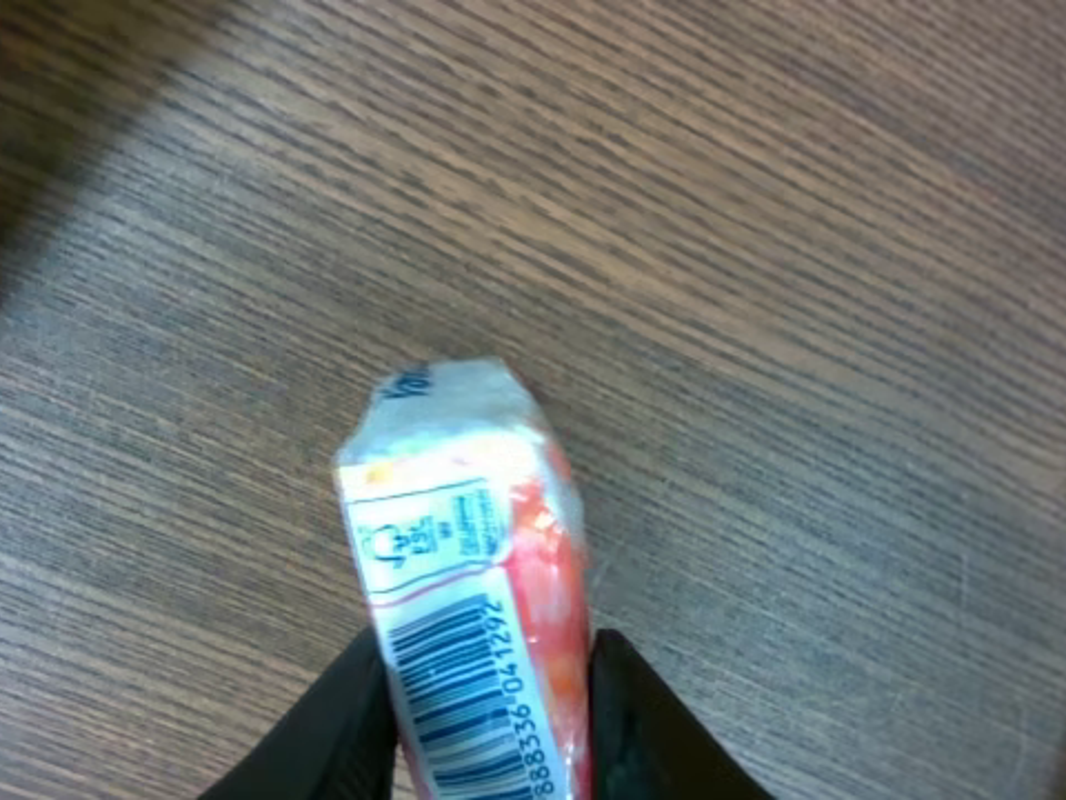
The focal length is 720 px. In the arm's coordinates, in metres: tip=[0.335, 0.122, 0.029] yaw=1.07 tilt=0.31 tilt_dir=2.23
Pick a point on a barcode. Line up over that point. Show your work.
Barcode: at (463, 667)
Spot straight below the gripper: (491, 662)
Offset right in the picture ~ -0.006 m
Offset up in the picture ~ 0.006 m
Picture right, in the arm's axes = (cos(yaw), sin(yaw)) = (cos(1.07), sin(1.07)) = (0.480, 0.877)
Picture up, in the arm's axes = (-sin(yaw), cos(yaw)) = (-0.877, 0.480)
Move = offset right * picture right + offset up * picture up = -0.006 * (0.480, 0.877) + 0.006 * (-0.877, 0.480) = (-0.008, -0.002) m
New position = tip + move = (0.335, 0.122) + (-0.008, -0.002) = (0.327, 0.120) m
Distance to move = sqrt((-0.008)**2 + (-0.002)**2) = 0.008 m
Lined up before the move (within 0.02 m)? 0.008 < 0.02, so yes
